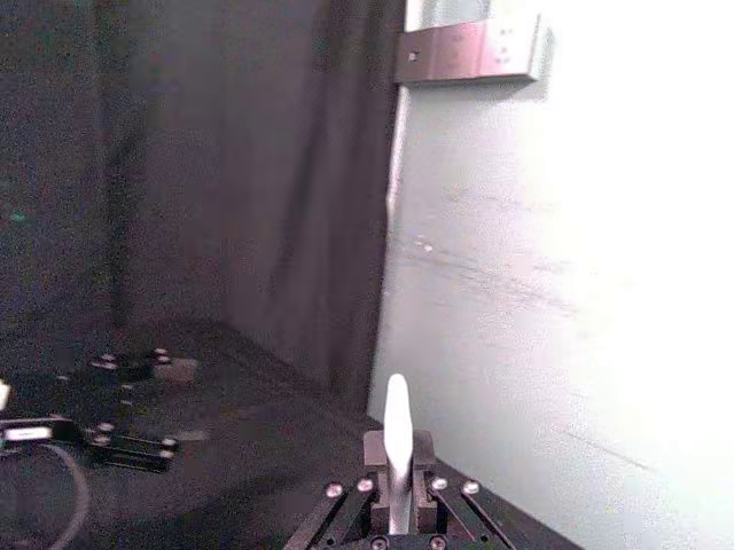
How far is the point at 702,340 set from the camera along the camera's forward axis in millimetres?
578

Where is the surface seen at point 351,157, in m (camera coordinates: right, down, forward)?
(-0.028, -0.225, 0.858)

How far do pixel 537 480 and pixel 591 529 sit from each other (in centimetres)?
9.9

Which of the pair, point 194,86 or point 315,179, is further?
point 315,179

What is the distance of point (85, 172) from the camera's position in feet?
2.197

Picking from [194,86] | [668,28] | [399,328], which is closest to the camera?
[668,28]

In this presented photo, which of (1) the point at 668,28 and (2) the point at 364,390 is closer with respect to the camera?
(1) the point at 668,28

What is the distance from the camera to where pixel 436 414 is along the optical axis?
2.885 feet

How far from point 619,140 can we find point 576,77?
0.116 meters

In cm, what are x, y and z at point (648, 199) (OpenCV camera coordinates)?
(38.2, -10.3, 60.7)

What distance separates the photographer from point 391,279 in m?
0.935

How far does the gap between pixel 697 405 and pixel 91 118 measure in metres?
0.930

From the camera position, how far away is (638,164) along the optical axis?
61.1 centimetres

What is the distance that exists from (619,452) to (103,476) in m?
0.665

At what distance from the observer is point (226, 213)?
0.809 metres

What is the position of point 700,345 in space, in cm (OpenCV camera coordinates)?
(43.3, 9.1, 58.0)

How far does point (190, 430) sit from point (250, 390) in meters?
0.117

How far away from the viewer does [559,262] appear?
0.696 metres

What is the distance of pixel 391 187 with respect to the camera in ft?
2.929

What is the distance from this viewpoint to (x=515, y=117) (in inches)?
28.45

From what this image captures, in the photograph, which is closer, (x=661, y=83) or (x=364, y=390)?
(x=661, y=83)

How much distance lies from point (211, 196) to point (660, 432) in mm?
782

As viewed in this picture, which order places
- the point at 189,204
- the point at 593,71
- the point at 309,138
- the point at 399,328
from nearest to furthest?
the point at 593,71, the point at 189,204, the point at 309,138, the point at 399,328
